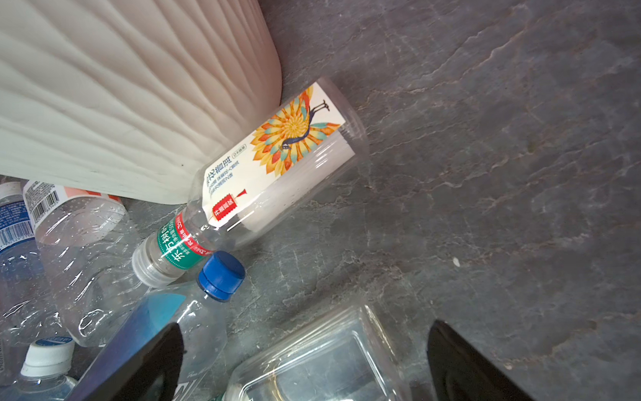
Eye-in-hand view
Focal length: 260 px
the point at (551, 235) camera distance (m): 0.19
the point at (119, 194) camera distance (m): 0.20
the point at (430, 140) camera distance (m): 0.22
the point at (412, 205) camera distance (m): 0.21
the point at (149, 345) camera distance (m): 0.08
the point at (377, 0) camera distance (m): 0.25
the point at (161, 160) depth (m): 0.17
